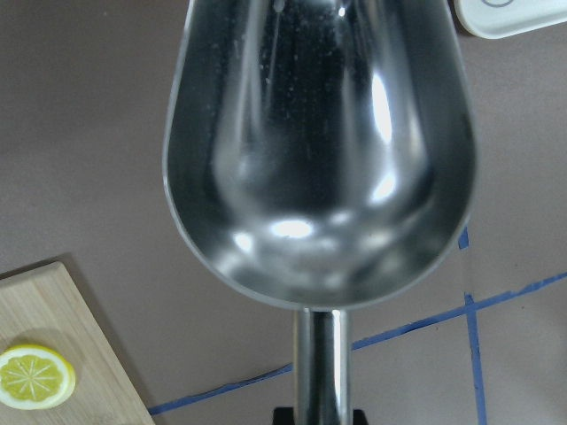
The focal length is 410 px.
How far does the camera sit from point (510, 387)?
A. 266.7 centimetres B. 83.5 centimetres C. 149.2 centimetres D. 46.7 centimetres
D
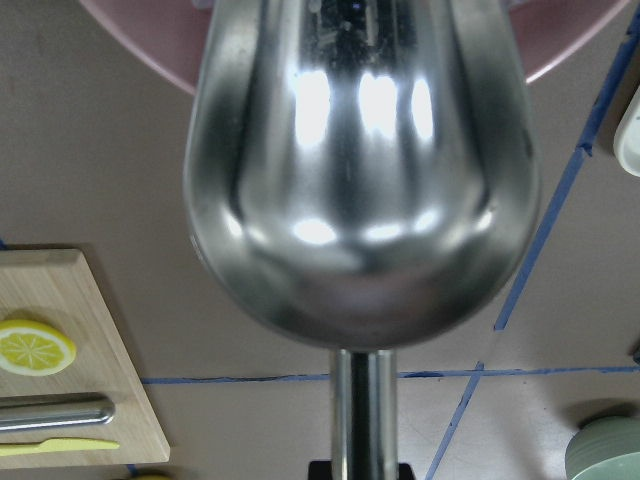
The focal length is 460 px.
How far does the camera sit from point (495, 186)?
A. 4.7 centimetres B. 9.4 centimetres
B
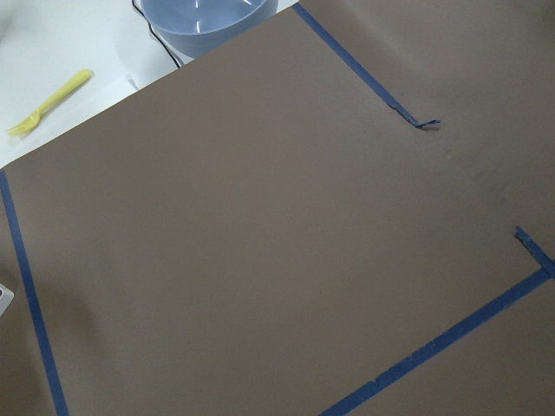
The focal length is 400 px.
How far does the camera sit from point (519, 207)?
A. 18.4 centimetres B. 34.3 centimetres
B
